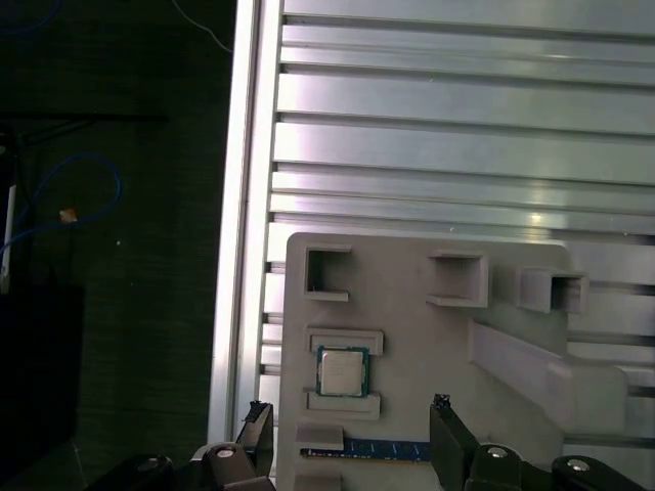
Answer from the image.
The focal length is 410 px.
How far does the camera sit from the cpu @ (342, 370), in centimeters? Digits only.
29.7
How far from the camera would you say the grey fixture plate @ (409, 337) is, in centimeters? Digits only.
31.1
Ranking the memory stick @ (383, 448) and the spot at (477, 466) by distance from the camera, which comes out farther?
memory stick @ (383, 448)
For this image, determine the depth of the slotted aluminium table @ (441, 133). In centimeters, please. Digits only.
32.2
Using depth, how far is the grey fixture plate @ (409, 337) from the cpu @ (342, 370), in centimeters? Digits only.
5.8
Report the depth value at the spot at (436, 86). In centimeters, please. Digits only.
32.2
